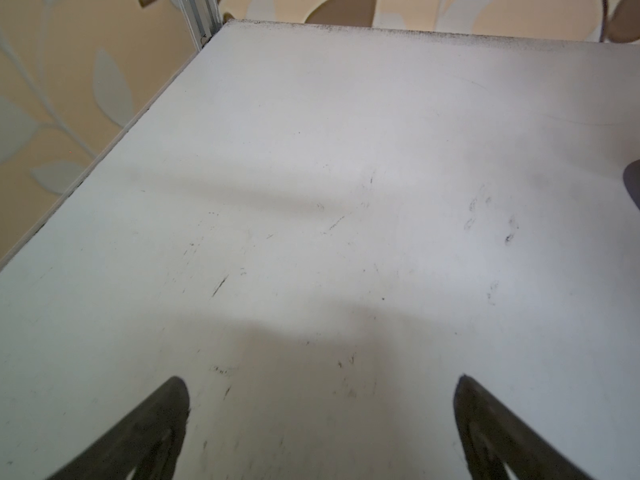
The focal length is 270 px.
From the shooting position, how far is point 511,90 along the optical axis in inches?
10.00

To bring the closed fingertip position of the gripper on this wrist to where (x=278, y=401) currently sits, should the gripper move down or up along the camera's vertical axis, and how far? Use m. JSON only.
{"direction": "down", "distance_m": 0.023}

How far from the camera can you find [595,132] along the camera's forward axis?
0.22 m

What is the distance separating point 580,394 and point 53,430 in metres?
0.25

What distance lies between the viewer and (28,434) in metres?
0.13

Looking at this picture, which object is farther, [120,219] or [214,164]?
[214,164]

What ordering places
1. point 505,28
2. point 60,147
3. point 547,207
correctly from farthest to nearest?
point 505,28 → point 60,147 → point 547,207

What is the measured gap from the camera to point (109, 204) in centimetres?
20.2

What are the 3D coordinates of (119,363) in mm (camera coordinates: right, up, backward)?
(-107, -61, -143)

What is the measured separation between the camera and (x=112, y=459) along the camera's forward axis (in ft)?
0.21

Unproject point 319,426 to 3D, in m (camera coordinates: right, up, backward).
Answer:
(0.000, -0.081, -0.125)

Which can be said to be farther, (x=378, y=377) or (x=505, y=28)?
(x=505, y=28)

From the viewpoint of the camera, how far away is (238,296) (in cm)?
16.0

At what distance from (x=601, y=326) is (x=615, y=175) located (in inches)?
4.75

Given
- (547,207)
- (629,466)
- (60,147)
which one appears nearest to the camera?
(629,466)

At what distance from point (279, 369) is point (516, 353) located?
12.2 centimetres

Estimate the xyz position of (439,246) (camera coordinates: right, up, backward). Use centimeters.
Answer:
(7.6, -0.4, -17.0)

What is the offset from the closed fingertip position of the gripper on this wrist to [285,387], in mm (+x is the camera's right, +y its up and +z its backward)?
(-17, -18, -39)

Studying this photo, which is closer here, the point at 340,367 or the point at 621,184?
the point at 340,367

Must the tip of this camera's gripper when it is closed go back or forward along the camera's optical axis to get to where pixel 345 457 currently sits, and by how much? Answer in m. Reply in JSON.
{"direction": "forward", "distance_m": 0.024}

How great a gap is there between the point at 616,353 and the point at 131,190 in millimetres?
318

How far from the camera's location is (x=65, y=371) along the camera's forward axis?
0.14m

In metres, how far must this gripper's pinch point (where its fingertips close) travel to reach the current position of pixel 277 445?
0.05

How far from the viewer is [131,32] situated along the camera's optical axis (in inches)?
12.23

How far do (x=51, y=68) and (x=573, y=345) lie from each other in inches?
17.16

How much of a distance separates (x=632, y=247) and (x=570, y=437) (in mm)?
122

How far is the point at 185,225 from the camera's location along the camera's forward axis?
18.9 centimetres
